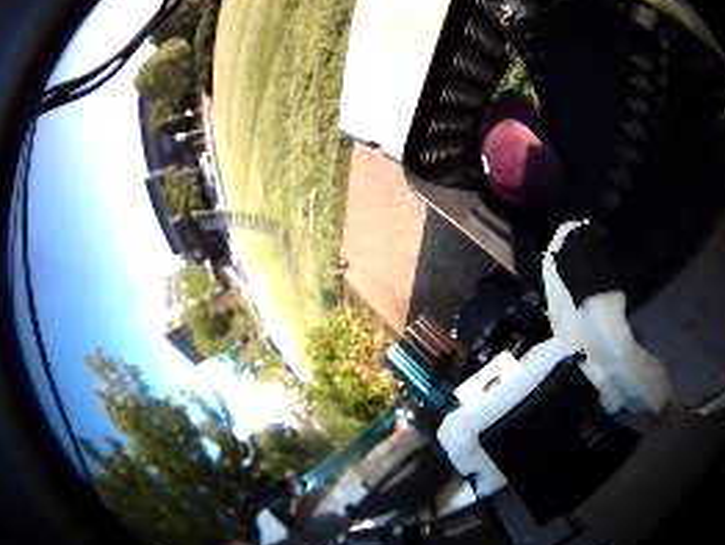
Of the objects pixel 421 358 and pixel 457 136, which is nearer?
pixel 457 136

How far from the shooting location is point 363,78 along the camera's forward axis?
335mm

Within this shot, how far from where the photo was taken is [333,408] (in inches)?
69.84

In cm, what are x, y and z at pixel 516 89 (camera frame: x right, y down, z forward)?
(17.1, -20.8, 14.4)

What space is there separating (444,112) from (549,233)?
20.7 centimetres

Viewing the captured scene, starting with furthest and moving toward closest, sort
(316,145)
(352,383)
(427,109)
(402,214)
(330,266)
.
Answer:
(330,266) → (352,383) → (316,145) → (402,214) → (427,109)

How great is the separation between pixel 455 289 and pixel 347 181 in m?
1.046

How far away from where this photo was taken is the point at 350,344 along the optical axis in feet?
6.665

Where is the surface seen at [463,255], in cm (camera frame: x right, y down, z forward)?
(51.2, -7.7, 99.5)

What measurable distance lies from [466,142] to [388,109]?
0.616ft

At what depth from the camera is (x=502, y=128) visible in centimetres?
16.4

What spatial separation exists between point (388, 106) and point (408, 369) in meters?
0.499

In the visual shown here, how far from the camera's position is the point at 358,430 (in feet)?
5.646

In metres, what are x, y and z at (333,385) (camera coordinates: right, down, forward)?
(-0.284, 1.043, 1.842)

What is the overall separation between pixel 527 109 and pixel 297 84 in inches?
78.75

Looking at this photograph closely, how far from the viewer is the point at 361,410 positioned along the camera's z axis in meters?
1.729

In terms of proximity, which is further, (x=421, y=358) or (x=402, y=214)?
(x=402, y=214)

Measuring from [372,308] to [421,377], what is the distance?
1706 millimetres

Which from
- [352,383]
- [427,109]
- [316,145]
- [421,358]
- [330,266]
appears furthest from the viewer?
[330,266]

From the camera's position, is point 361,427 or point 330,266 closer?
point 361,427

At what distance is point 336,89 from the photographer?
1065mm

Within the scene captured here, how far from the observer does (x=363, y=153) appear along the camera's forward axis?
1.198 m

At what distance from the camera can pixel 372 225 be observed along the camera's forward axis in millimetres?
1465
